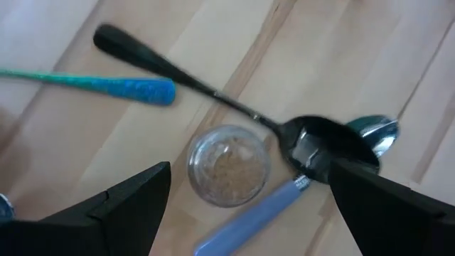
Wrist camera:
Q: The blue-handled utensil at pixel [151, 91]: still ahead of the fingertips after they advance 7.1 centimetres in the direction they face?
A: no
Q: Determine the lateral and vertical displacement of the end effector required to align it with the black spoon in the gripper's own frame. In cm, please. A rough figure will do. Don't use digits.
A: left by eight centimetres, up by six centimetres
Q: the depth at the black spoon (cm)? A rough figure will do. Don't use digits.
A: fifteen centimetres
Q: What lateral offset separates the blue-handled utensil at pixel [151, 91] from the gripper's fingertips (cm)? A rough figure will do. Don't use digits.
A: left by six centimetres
